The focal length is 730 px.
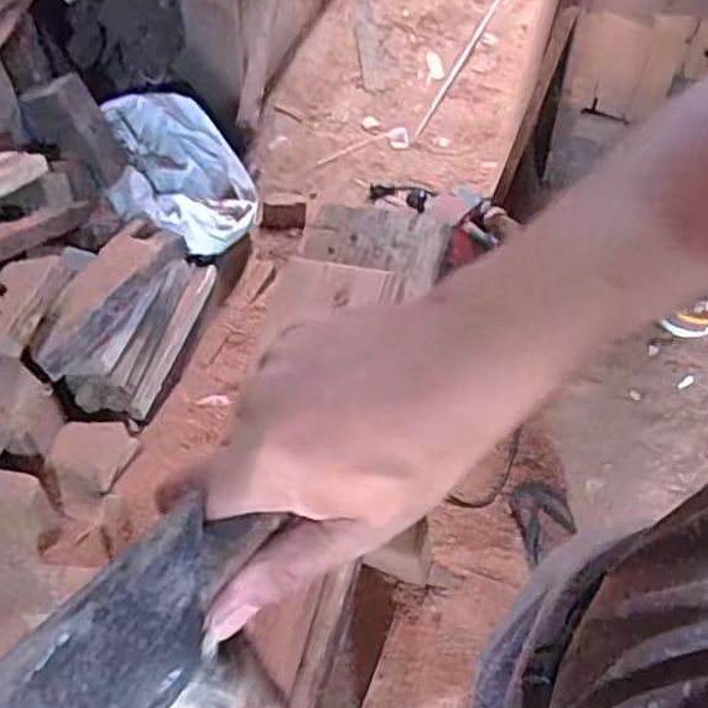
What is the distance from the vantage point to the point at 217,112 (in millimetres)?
1962

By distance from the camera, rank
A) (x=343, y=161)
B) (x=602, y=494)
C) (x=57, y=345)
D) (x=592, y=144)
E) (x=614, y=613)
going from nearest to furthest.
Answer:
(x=614, y=613) < (x=57, y=345) < (x=602, y=494) < (x=592, y=144) < (x=343, y=161)

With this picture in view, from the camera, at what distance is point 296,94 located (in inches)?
82.13

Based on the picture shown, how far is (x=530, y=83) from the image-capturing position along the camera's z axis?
63.25 inches

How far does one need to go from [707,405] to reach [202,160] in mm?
1198

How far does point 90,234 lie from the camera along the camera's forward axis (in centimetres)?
150.9

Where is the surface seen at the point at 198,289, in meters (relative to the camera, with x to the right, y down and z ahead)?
(-0.315, -0.129, 1.548)

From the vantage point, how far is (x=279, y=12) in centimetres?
196.9

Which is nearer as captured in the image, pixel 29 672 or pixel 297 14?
pixel 29 672

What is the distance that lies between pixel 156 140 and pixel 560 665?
149.3 cm

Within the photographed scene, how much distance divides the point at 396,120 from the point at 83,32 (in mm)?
821

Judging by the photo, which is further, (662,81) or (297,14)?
(297,14)

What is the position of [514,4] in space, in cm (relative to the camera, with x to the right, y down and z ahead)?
(46.8, -100.2, 219.2)

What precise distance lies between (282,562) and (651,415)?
4.461 ft

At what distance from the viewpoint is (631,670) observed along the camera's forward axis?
0.892 ft

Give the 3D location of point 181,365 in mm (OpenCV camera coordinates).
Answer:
(-343, 27, 1499)

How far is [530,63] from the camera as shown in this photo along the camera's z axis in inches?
61.26

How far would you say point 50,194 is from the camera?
56.76 inches

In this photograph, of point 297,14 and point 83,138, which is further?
point 297,14

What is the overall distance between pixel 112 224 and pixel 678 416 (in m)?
1.233

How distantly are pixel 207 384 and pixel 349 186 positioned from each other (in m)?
0.699

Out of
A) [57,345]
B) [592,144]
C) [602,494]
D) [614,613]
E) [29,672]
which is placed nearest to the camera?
[29,672]

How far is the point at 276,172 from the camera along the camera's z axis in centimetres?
197.1
